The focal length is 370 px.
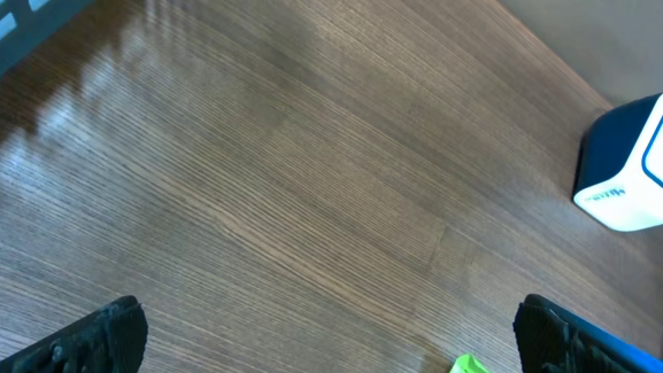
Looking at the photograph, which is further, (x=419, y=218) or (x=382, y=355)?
(x=419, y=218)

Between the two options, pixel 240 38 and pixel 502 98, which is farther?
pixel 502 98

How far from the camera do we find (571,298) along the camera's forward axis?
14.27 inches

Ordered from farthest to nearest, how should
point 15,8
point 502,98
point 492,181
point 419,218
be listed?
1. point 502,98
2. point 492,181
3. point 419,218
4. point 15,8

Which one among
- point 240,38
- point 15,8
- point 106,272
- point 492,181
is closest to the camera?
point 15,8

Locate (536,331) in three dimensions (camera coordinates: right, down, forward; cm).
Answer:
(4.8, 3.4, 8.7)

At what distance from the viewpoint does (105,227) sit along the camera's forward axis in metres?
0.22

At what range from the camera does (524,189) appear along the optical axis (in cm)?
37.1

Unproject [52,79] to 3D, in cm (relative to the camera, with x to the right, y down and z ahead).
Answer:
(-17.2, -6.6, 22.7)

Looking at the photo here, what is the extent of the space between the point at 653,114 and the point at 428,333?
0.30 meters

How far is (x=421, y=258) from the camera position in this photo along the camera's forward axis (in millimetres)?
304

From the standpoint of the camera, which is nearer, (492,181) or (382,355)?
(382,355)

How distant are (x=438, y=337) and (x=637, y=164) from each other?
252mm

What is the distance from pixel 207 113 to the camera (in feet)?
0.86

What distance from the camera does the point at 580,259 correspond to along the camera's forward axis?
0.38m

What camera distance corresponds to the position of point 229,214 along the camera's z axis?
0.825 feet

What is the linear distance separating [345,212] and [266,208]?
61 millimetres

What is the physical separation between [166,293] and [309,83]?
0.18 m

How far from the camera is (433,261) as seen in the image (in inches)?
12.11

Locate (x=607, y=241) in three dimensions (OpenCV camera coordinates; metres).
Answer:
(0.303, 0.061, 0.404)

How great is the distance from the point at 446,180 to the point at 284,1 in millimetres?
207

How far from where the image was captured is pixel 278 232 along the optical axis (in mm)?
262

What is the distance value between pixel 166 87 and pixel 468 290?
0.931ft
